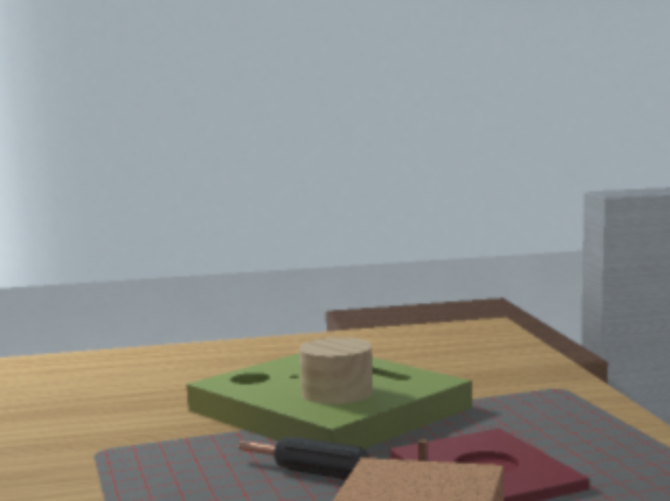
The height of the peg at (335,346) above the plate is 0.04 m.
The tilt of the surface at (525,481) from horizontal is 0 degrees.
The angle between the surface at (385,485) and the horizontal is 0 degrees.
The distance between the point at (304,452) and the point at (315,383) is 0.09 m.
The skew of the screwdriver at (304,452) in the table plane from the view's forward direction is 60 degrees.
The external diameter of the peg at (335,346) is 0.05 m.
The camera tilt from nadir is 80 degrees.
